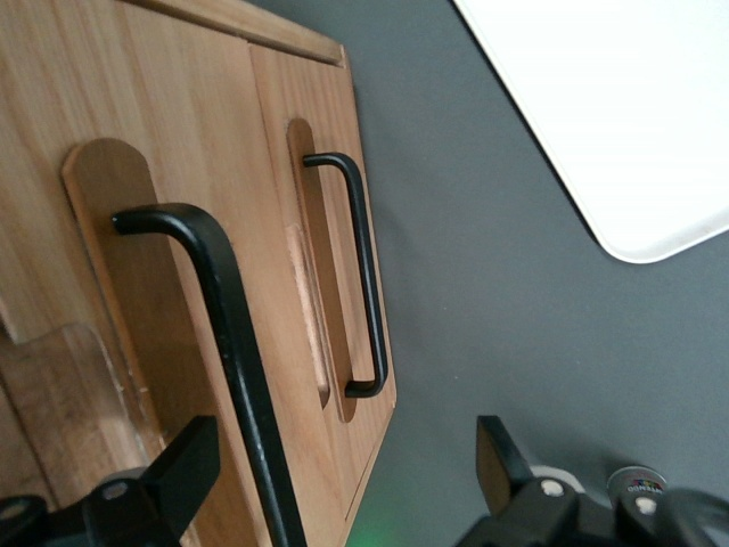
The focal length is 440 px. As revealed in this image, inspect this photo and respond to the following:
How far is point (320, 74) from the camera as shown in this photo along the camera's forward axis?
1.003ft

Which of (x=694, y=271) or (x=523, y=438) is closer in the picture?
(x=694, y=271)

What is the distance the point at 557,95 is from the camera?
13.10 inches

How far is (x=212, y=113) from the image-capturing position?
185mm

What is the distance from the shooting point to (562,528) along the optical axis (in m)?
0.083

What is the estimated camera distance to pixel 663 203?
1.108ft

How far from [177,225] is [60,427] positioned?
2.49 inches

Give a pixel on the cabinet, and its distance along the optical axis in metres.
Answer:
(68, 91), 0.122 metres

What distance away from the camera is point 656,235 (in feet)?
1.135

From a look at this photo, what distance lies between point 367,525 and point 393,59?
53.4 cm

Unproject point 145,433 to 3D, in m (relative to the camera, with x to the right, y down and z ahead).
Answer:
(-0.072, 0.051, 0.140)

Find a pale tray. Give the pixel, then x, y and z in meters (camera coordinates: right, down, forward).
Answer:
[615,113], at (0.185, -0.121, 0.327)

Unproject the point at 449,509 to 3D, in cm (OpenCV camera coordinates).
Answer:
(9.3, 27.4, 50.7)

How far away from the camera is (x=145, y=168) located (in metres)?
0.145

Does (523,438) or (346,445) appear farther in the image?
(523,438)

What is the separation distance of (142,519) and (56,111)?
0.107 metres

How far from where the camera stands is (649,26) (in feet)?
0.997

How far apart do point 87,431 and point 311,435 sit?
0.517 ft

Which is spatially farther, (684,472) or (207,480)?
(684,472)

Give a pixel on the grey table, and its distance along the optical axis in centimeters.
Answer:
[501, 295], 40.3 centimeters
